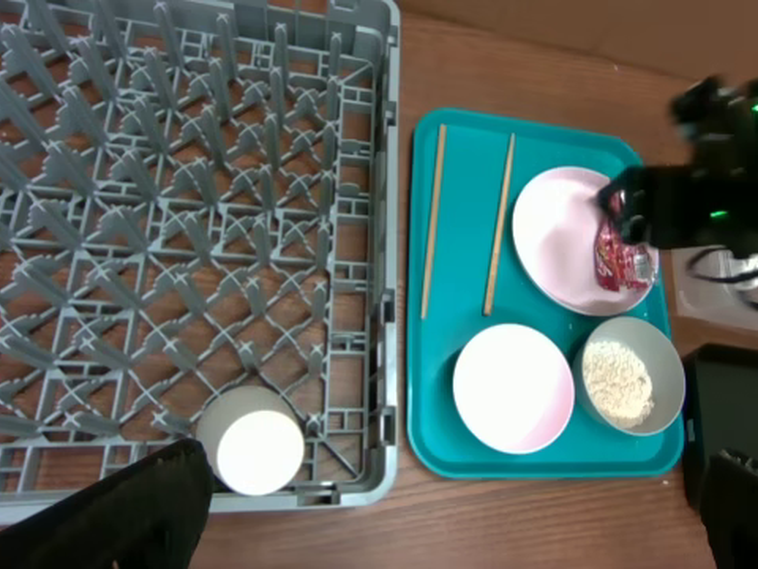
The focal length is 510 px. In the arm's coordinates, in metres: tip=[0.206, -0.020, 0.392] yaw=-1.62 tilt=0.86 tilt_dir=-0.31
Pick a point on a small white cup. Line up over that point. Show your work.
Small white cup: at (256, 448)
Where the gripper would land: (326, 475)
Gap right in the picture ≈ -0.054 m
Gap up in the picture ≈ 0.016 m
Picture right, in the arm's axes = (cos(yaw), sin(yaw)) = (cos(-1.62), sin(-1.62)) = (-0.049, -0.999)
Picture up, in the arm's axes = (-sin(yaw), cos(yaw)) = (0.999, -0.049)
Move = gap right × picture right + gap up × picture up = -0.054 × (-0.049, -0.999) + 0.016 × (0.999, -0.049) = (0.019, 0.053) m
Goal = tip + move = (0.206, -0.020) + (0.019, 0.053) = (0.225, 0.033) m
Length of the move = √(0.019² + 0.053²) = 0.056 m
Lined up before the move (within 0.02 m)? 0.056 ≥ 0.02, so no
